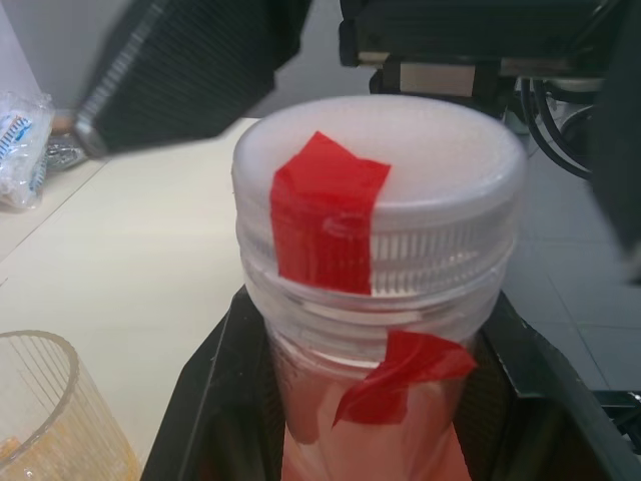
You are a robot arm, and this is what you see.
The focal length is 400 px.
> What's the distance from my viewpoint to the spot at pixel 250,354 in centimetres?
About 6.1 cm
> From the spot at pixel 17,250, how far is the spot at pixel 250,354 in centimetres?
About 40.4 cm
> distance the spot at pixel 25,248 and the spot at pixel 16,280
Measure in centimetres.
About 4.9 cm
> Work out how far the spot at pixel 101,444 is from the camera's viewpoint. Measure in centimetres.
About 15.3 cm
